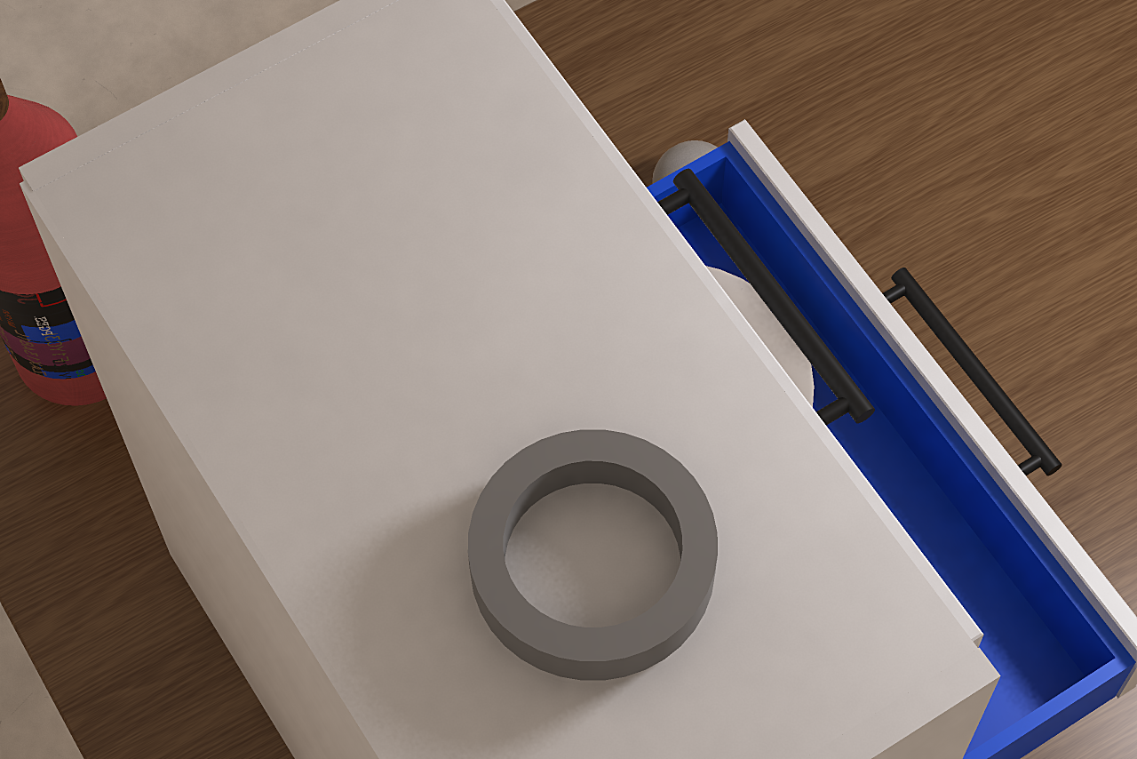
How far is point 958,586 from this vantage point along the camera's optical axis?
1.432m

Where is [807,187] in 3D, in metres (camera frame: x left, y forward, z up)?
(-0.163, 1.675, 0.131)

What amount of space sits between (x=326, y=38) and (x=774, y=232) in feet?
1.310

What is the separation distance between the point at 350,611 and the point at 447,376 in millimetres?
118

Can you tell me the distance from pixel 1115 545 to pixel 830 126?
353 millimetres

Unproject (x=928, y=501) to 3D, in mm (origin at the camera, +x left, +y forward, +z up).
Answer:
(-214, 1456, -72)

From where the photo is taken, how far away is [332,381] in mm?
1098

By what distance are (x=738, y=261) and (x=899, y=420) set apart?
31.6 centimetres

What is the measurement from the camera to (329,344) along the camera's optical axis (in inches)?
43.56

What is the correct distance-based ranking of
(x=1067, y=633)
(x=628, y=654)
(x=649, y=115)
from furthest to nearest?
(x=649, y=115) → (x=1067, y=633) → (x=628, y=654)

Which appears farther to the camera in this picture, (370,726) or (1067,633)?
(1067,633)

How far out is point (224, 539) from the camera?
114.6cm

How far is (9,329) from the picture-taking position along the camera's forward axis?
152.1cm

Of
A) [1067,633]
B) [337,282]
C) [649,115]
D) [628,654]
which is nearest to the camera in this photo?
[628,654]

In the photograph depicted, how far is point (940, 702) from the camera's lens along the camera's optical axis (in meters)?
1.030

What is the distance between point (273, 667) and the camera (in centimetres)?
128.1

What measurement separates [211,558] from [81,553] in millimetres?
315

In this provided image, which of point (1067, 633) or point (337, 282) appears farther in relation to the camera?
point (1067, 633)

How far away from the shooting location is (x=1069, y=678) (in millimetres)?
1407

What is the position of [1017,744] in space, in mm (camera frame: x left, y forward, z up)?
(-246, 1346, -200)

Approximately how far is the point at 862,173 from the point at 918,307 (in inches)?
9.06

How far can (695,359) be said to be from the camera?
110.2 cm

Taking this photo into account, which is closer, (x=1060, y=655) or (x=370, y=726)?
(x=370, y=726)
